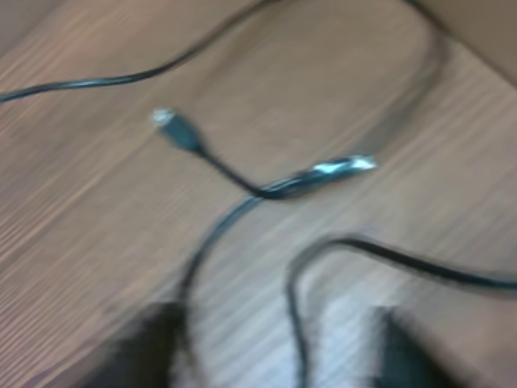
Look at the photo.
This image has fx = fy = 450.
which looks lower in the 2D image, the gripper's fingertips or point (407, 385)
point (407, 385)
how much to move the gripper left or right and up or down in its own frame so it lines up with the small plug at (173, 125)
left 7.5cm / down 3.2cm
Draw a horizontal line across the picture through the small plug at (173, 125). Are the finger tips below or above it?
below
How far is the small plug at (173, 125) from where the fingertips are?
23.0cm
